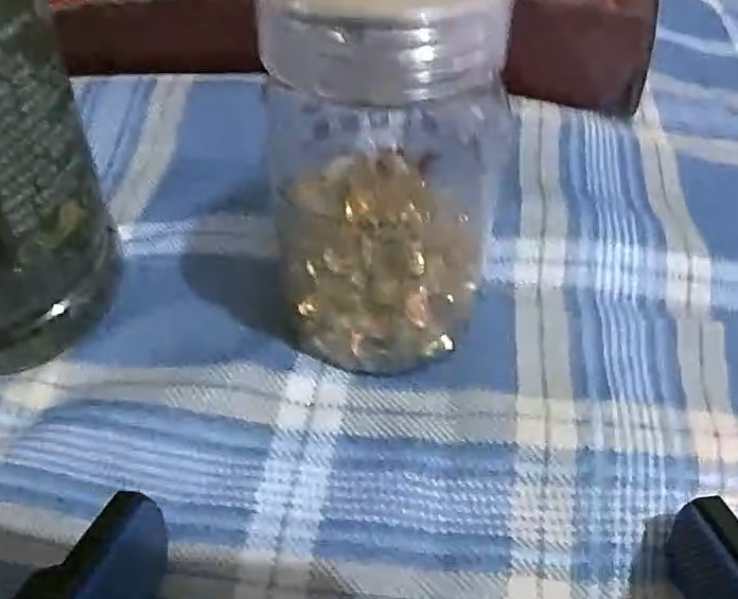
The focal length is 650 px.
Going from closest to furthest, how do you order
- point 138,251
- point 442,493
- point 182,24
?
point 442,493 < point 138,251 < point 182,24

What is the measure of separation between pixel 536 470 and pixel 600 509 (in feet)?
0.048

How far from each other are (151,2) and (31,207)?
0.091 metres

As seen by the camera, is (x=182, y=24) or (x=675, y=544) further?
(x=182, y=24)

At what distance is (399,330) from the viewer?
0.422 ft

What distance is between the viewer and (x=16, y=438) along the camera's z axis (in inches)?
4.88

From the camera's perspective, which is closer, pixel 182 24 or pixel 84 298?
pixel 84 298

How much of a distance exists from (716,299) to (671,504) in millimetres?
58

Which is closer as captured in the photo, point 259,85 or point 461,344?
point 461,344

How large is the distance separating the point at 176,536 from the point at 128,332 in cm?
5.1

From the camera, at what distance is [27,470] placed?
119 millimetres

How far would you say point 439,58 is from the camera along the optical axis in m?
0.087

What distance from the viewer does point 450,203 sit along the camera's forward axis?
109 mm

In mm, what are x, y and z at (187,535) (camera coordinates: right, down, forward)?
(-34, 43, 112)

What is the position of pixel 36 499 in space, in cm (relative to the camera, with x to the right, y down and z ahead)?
(-6.7, 3.9, 11.5)

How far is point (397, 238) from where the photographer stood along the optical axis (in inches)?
4.38

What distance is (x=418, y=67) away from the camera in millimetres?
87

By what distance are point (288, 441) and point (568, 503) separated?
0.055 meters

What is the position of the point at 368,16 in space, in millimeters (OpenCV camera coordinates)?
(0, -38, 82)

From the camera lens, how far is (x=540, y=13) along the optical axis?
169 mm

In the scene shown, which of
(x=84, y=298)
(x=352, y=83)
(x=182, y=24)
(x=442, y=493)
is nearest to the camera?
(x=352, y=83)

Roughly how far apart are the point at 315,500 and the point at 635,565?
6.0 centimetres

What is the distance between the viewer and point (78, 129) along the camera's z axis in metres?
0.127
